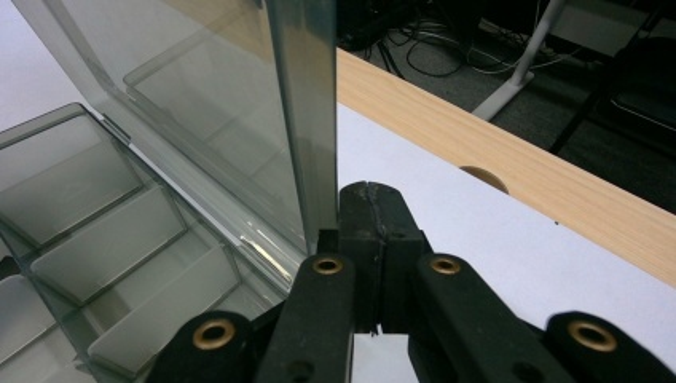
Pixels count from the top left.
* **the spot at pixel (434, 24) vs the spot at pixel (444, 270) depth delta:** 1669 mm.
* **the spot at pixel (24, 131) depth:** 196 mm.
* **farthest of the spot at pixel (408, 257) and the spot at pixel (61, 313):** The spot at pixel (61, 313).
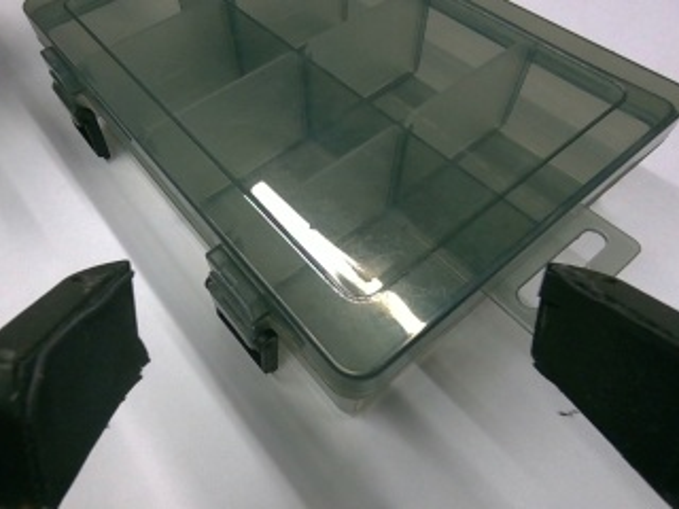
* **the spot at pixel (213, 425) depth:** 134 mm.
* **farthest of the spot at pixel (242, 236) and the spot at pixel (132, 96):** The spot at pixel (132, 96).
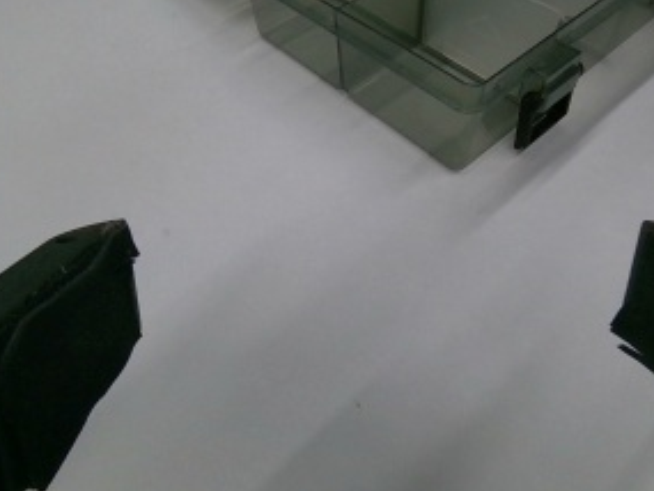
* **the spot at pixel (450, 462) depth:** 131 mm.
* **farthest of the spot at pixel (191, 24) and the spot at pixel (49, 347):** The spot at pixel (191, 24).
